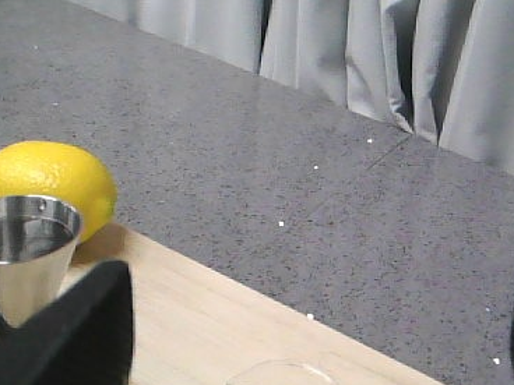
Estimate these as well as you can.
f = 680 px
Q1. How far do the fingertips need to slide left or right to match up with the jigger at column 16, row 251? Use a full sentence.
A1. Measured sideways from the fingers, the position of the jigger at column 16, row 251 is 126 mm to the left.

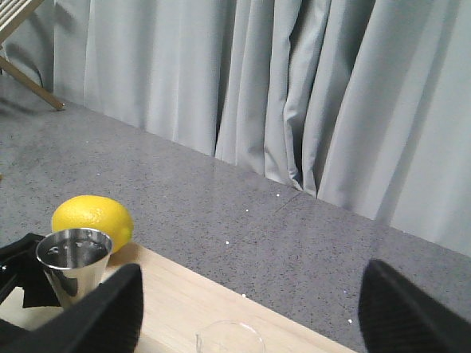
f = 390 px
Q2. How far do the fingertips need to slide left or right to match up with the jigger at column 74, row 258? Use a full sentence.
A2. Measured sideways from the fingers, the position of the jigger at column 74, row 258 is 127 mm to the left.

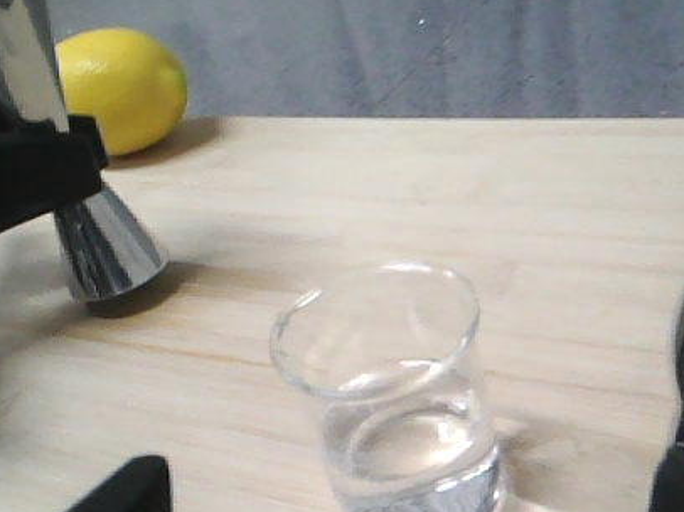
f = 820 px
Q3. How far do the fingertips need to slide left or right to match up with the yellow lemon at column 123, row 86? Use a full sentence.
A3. Measured sideways from the fingers, the position of the yellow lemon at column 123, row 86 is 143 mm to the left.

